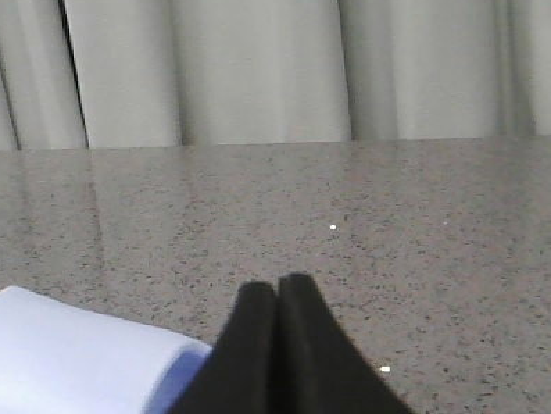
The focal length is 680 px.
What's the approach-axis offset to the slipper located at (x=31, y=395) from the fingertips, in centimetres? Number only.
7.8
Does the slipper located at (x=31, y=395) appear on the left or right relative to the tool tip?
left
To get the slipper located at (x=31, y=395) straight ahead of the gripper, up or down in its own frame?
down
